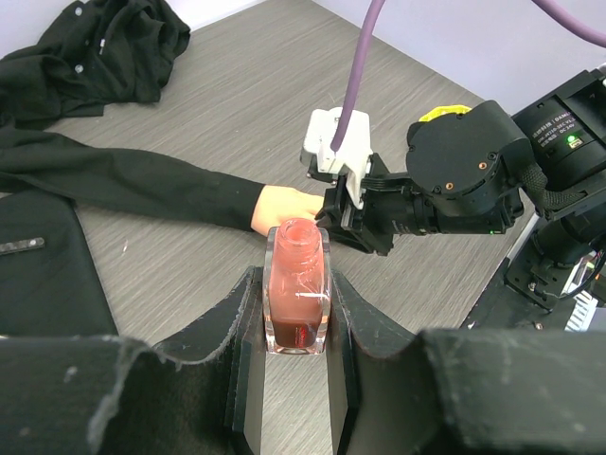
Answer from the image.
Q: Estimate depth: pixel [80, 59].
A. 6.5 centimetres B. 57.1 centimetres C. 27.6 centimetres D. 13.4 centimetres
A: B.
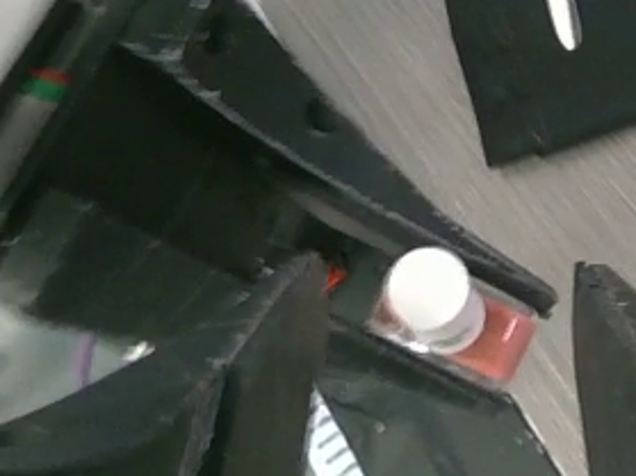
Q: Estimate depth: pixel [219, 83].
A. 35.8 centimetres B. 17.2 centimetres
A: B.
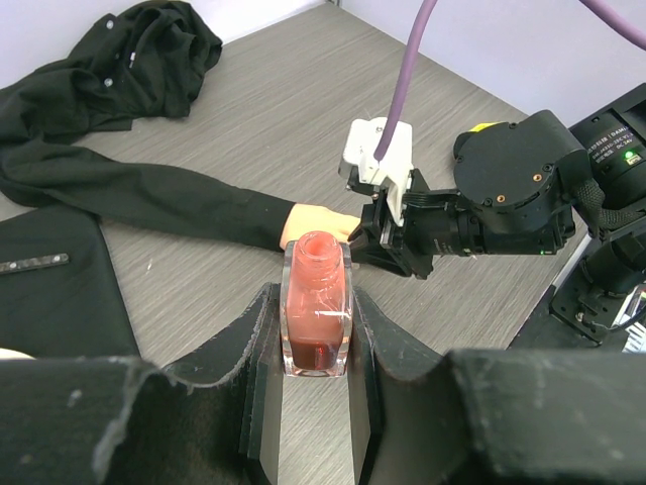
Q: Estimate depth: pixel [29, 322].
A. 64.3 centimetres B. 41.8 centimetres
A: B.
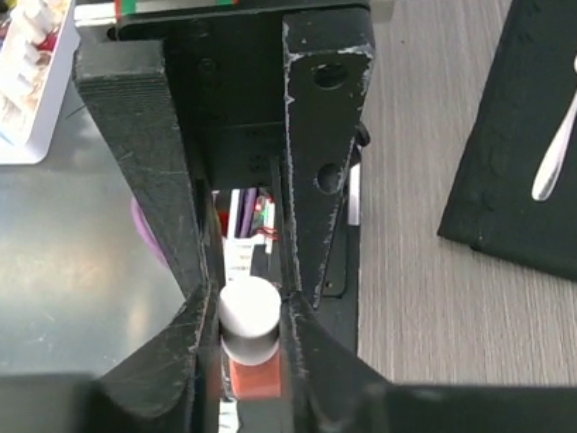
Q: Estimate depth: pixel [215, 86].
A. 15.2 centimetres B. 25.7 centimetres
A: A.
